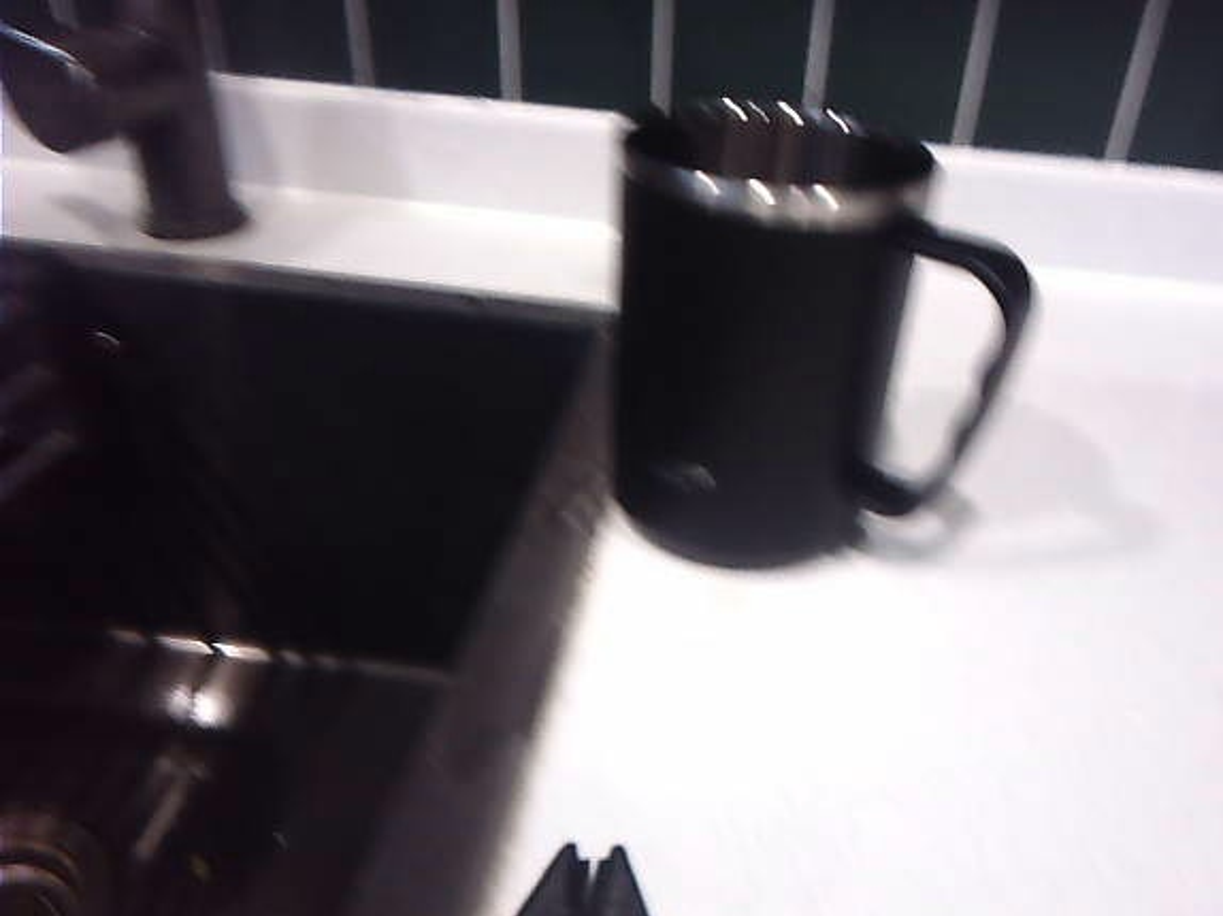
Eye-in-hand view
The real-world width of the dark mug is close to 103 mm.
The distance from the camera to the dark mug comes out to 224 mm.
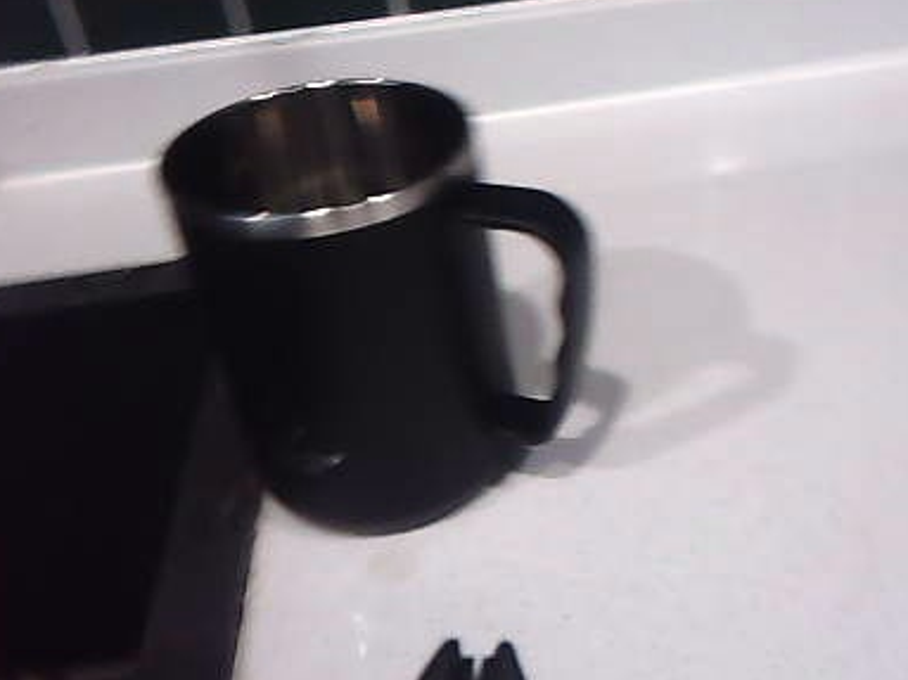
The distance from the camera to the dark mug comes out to 259 mm.
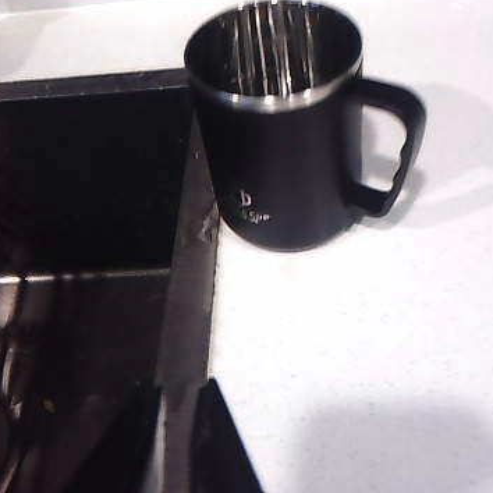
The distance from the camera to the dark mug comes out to 283 mm.
